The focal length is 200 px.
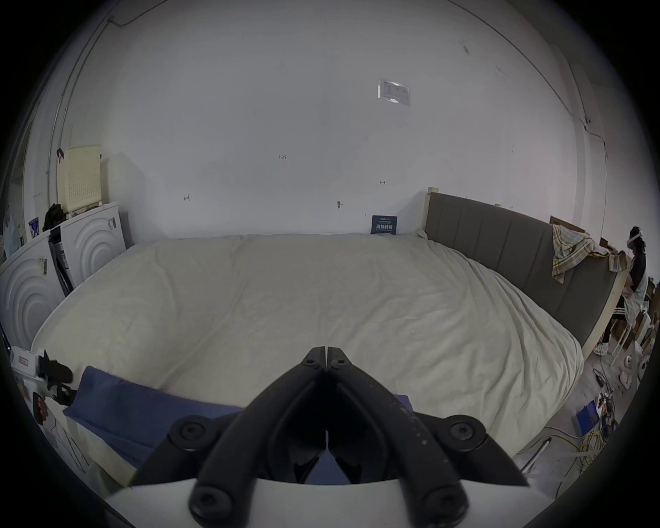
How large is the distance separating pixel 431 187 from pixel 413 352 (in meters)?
1.11

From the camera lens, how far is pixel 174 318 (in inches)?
15.25

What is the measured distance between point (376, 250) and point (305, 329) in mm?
574

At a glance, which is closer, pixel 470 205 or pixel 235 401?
pixel 235 401

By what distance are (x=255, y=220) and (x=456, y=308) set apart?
1.10 m

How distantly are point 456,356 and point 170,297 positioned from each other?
30.31 inches

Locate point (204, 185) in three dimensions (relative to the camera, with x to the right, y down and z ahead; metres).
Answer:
(-0.764, -0.482, 0.966)

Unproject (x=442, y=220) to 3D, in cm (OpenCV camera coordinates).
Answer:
(63.5, -25.0, 96.7)

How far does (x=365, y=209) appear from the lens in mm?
1171

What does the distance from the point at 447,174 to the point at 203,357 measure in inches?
62.56

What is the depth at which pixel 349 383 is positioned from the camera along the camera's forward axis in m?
0.07

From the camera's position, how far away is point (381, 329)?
0.42 m

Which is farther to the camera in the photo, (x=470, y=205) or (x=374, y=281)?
(x=470, y=205)

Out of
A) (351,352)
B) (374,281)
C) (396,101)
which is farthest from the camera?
(396,101)

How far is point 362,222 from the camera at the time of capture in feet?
3.95

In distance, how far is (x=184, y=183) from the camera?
0.93m

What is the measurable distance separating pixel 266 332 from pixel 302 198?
87.9cm

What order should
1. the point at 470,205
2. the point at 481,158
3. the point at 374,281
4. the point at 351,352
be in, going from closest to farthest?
1. the point at 351,352
2. the point at 374,281
3. the point at 470,205
4. the point at 481,158

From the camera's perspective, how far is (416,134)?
39.35 inches

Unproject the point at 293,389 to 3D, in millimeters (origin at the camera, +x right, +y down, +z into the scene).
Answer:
(-15, 51, 68)

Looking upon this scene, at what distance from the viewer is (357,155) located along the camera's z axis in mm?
1031

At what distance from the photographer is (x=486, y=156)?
42.58 inches

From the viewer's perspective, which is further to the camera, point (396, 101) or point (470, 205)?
point (396, 101)
